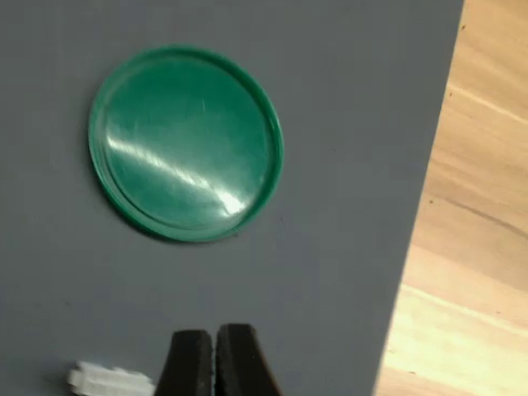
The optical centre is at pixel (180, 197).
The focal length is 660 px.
Query: Find the white terminal in the camera frame (x right, y down, z forward) and report its coordinates in centimeters.
Result: [-2.6, 6.8, 24.0]
Query: With axes x right, y down, z forward, give the vector in centimeters that goes from the camera to the green lid.
Result: [0.3, -2.3, 28.4]
